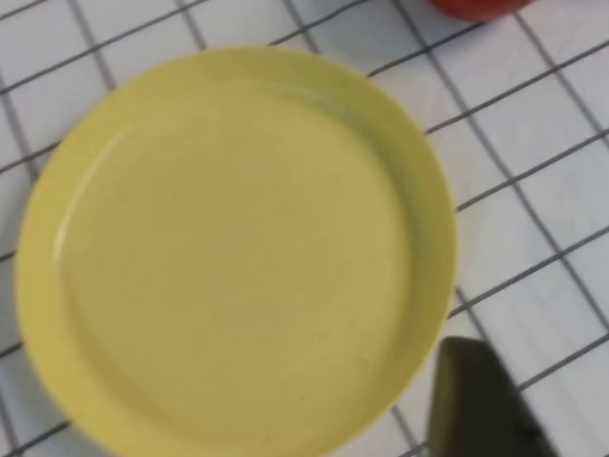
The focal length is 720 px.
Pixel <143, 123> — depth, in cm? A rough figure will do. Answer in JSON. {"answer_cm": 34}
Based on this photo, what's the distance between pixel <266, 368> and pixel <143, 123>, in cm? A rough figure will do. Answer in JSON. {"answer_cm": 13}
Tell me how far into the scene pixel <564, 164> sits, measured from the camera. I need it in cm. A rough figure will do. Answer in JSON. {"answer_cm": 33}
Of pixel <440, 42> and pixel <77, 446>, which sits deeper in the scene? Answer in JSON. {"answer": "pixel <440, 42>"}
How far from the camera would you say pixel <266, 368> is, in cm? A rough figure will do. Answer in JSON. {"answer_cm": 31}
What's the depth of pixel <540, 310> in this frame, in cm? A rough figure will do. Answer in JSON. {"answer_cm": 31}
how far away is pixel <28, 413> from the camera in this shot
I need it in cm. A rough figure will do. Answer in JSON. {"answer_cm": 31}
